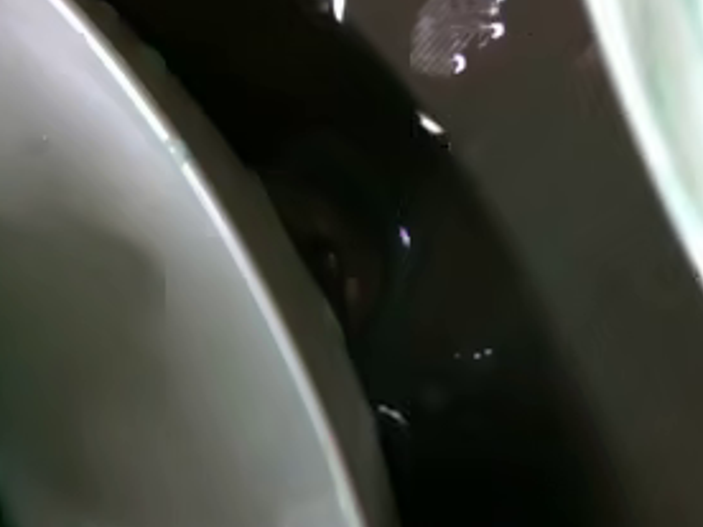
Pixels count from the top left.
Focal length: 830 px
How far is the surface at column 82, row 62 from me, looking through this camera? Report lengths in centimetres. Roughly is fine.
9 centimetres.
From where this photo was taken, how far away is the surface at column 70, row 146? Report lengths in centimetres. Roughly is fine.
10 centimetres.
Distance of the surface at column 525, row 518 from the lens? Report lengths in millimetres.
87 millimetres.
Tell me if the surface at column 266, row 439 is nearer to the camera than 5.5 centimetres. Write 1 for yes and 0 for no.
0
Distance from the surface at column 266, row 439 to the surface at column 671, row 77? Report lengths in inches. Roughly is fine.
2 inches.
